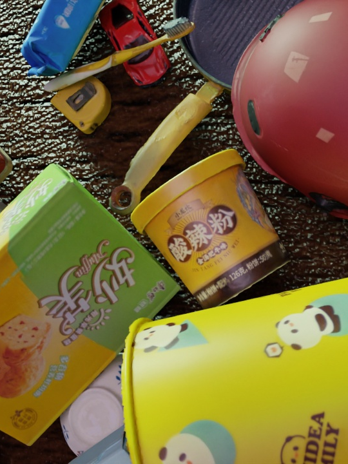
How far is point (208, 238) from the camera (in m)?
0.491
